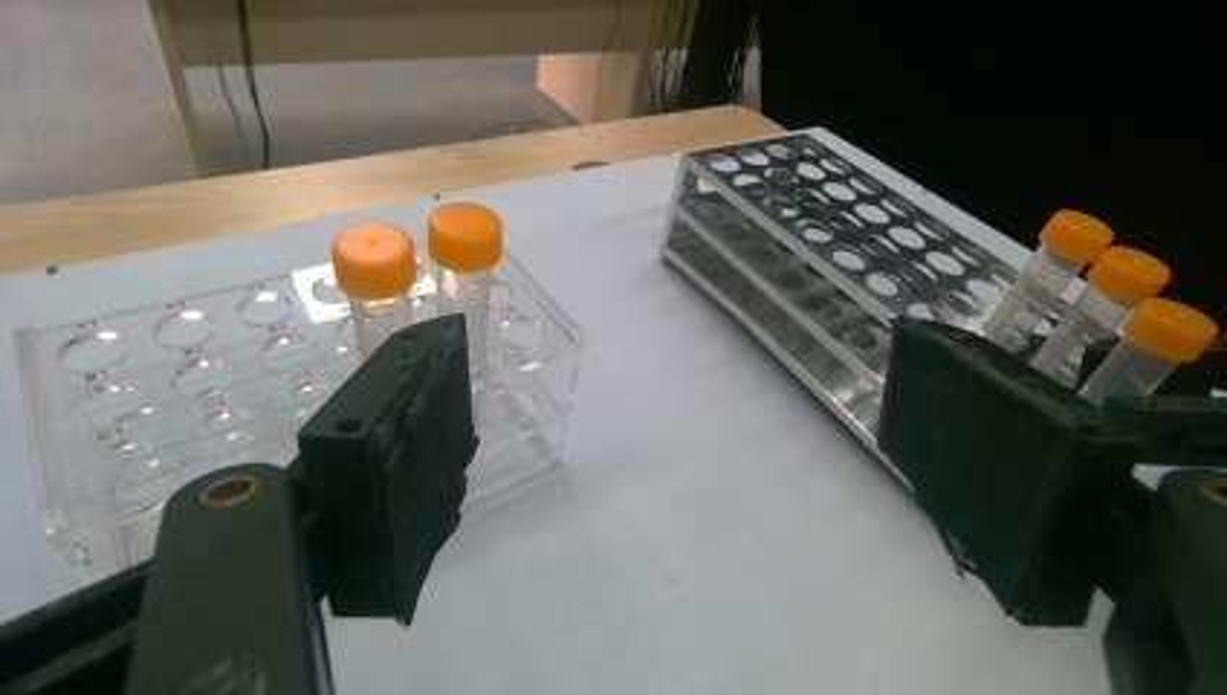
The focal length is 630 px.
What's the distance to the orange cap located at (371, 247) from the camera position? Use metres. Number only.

0.162

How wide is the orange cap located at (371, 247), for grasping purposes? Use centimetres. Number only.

2.0

